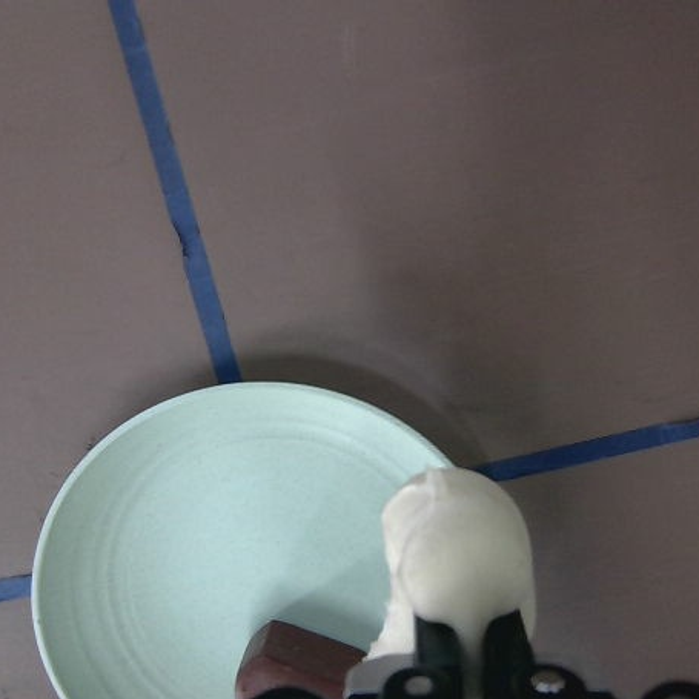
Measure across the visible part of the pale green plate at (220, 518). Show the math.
Actual size ≈ 18.5 cm
Edge pixels: (37, 636), (430, 443)
Apparent size = √((430 − 37)² + (636 − 443)²) = 438 px
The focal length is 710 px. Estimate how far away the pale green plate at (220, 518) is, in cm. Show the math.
Depth = focal length × actual size / apparent size = 710 × 18.5 / 438 = 30.0 cm
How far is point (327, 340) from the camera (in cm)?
30.1
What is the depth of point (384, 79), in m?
0.280
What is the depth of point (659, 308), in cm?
29.9
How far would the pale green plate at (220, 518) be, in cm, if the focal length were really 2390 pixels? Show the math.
Depth = focal length × actual size / apparent size = 2390 × 18.5 / 438 = 100.9 cm
